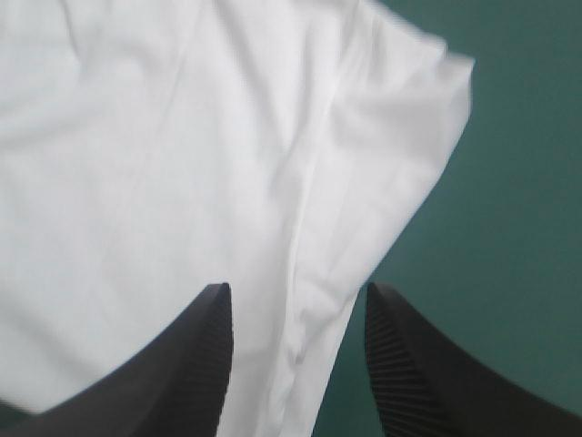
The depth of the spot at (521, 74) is 313 millimetres.
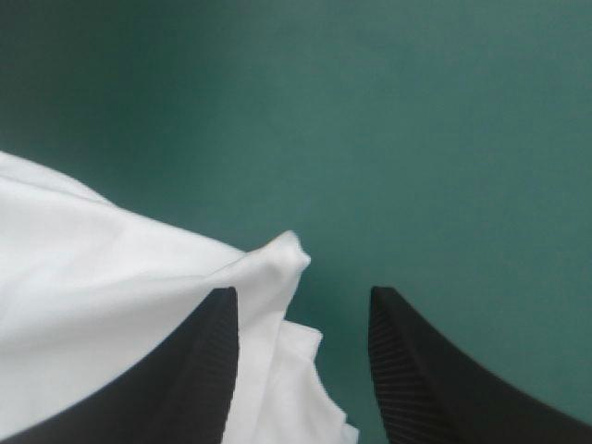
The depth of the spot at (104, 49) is 248 millimetres.
